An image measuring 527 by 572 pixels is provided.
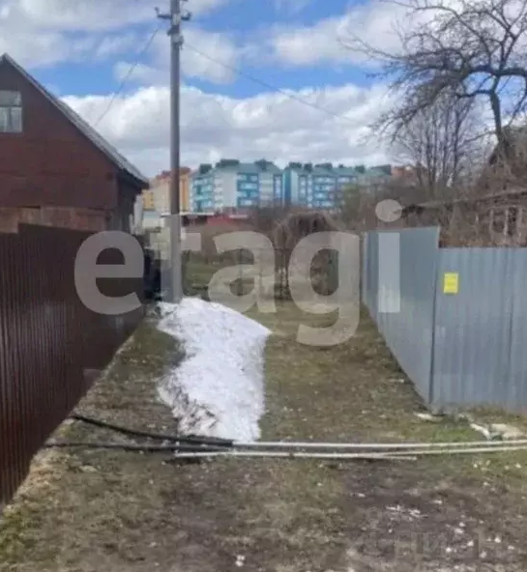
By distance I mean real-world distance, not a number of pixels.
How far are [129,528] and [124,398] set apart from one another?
2.80m

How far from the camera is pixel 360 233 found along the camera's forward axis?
16.8 metres

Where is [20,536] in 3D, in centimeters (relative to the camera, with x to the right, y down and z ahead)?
(-131, 136, 324)

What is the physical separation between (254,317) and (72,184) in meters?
6.54

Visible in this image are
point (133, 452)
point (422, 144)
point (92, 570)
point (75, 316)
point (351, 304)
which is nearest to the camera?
point (92, 570)

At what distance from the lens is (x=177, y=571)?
3011 millimetres

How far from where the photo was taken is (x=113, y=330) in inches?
307

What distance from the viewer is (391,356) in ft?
29.9

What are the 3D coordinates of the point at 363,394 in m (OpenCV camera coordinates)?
(1.15, 1.26, 7.05)

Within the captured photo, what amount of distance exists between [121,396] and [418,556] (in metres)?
3.76

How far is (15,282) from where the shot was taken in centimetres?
375

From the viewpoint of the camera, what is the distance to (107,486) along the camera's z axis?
159 inches

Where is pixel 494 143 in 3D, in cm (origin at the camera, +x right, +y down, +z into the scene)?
(422, -261, 1112)

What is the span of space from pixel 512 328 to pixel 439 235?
1150mm

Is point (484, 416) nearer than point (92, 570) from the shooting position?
No

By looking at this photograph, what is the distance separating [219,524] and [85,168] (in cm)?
1406

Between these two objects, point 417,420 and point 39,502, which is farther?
point 417,420

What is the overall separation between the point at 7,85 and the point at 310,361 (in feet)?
40.6

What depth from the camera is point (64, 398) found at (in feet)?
16.8

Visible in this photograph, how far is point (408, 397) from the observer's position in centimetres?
679

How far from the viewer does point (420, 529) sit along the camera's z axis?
3605 mm

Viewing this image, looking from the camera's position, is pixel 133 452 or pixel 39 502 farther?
pixel 133 452

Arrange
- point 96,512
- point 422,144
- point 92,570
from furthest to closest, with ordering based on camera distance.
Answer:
1. point 422,144
2. point 96,512
3. point 92,570
